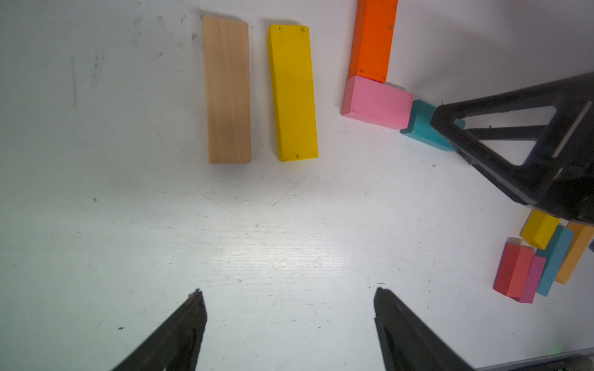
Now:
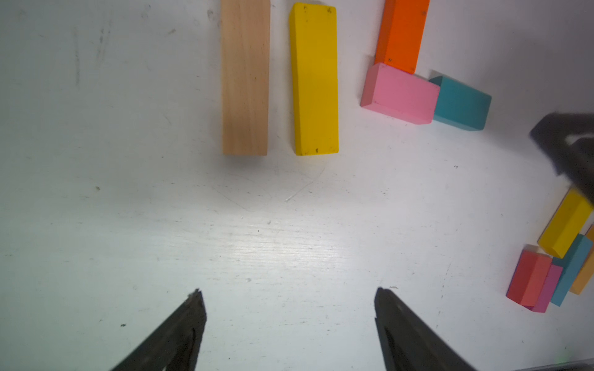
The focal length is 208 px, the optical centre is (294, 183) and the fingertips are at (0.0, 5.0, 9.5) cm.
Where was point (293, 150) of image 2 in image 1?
[276, 157]
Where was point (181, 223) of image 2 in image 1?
[173, 229]
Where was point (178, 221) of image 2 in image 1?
[170, 227]
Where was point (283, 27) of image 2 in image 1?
[262, 46]
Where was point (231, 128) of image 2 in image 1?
[216, 139]
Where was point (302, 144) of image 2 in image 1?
[283, 151]
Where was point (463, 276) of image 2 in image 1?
[448, 270]
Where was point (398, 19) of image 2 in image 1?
[368, 35]
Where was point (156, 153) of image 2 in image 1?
[148, 164]
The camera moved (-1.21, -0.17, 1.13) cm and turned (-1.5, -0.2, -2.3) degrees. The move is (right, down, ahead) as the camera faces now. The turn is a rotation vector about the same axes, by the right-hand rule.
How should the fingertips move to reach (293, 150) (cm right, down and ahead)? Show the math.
Match in image 1: (276, 157)
Lens distortion: small
Corrected for the turn = (276, 157) rotated by (1.5, 0.2, 2.3) degrees = (278, 151)
Shift in x = 278 − 293 = -15 px
Pixels from centre = 278 − 294 = -16 px
Depth = (focal length × move right − pixels from centre × move ahead) ÷ shift = (208 × (-1.21) − (-16) × 1.13) ÷ (-15) = (-251.68 − (-18.08)) ÷ (-15) = -233.6 ÷ (-15) = 15.6 cm
Right of the camera ≈ -0.1 cm
Down from the camera ≈ -2.3 cm
Offset = (right, down, depth) − fingertips = (-0.1, -2.3, 15.6) − (0.0, 5.0, 9.5) = (-0.1, -7.3, 6.1) cm
If I closed now, would that point be between the fingertips? no
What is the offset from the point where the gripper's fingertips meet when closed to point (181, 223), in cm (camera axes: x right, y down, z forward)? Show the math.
Match in image 1: (173, 229)
Lens distortion: small
Corrected for the turn = (173, 229) rotated by (1.5, 0.2, 2.3) degrees = (173, 218)
Shift in x = 173 − 181 = -8 px, too small to triangulate
Depth by eye ≈ 14.3 cm
Right of the camera ≈ -7.8 cm
Down from the camera ≈ 2.6 cm
Offset = (right, down, depth) − fingertips = (-7.8, 2.6, 14.3) − (0.0, 5.0, 9.5) = (-7.8, -2.4, 4.8) cm
If I closed now, would that point be between the fingertips? no
